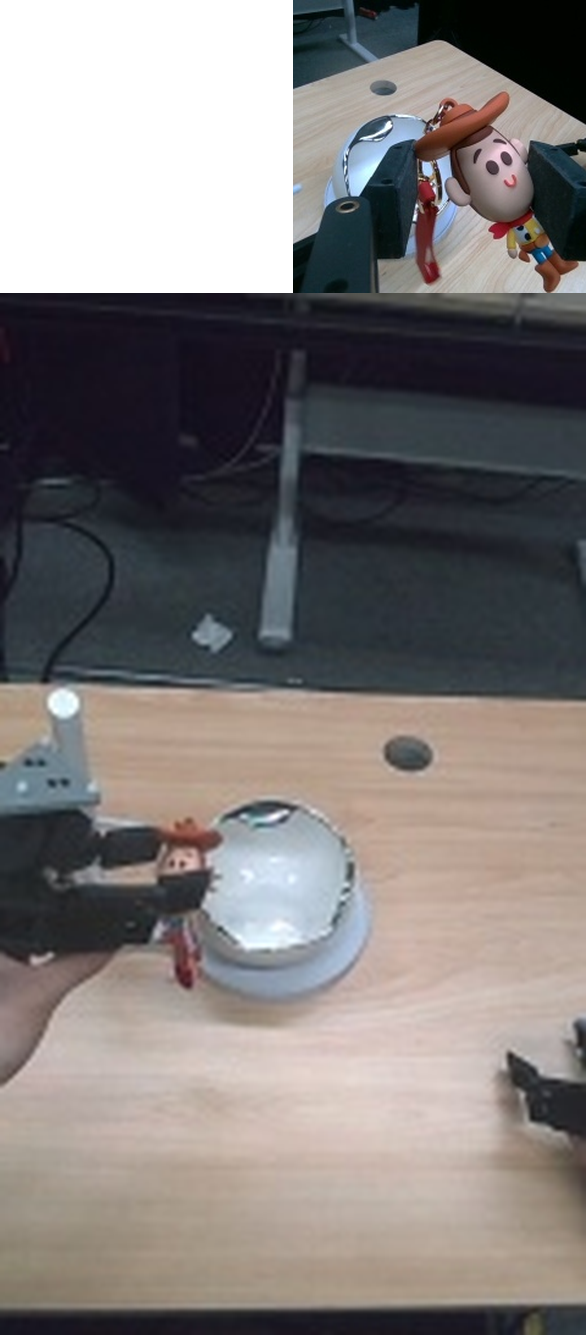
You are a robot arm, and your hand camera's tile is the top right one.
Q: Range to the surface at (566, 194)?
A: 7.4 cm.
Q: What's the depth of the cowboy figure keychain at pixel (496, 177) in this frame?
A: 9.3 cm.
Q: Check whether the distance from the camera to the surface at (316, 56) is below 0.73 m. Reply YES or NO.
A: NO.
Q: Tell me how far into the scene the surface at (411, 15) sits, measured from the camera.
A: 232.5 cm.
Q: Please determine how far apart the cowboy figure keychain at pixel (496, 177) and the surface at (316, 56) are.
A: 184.7 cm.
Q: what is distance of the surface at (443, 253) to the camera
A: 31.5 cm.
